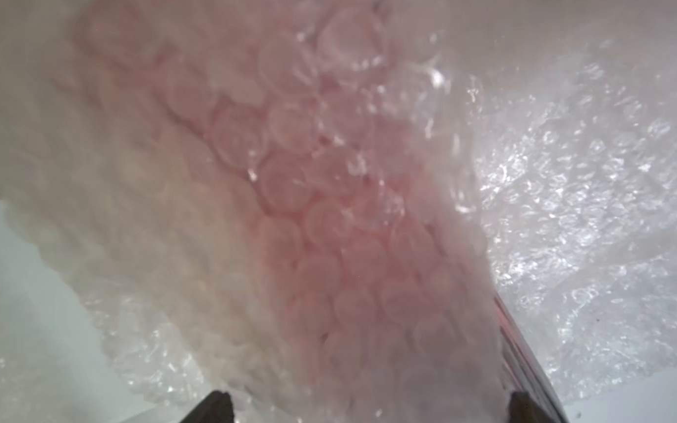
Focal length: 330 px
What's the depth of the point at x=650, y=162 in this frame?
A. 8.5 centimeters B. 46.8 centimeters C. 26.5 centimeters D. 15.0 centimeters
D

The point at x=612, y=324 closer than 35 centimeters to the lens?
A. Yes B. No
A

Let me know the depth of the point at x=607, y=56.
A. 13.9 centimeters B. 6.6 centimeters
A

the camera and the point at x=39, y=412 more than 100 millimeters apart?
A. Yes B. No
A

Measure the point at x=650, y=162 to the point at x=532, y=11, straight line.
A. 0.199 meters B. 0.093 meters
B

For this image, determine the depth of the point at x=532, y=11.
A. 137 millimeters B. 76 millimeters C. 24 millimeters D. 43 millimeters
A

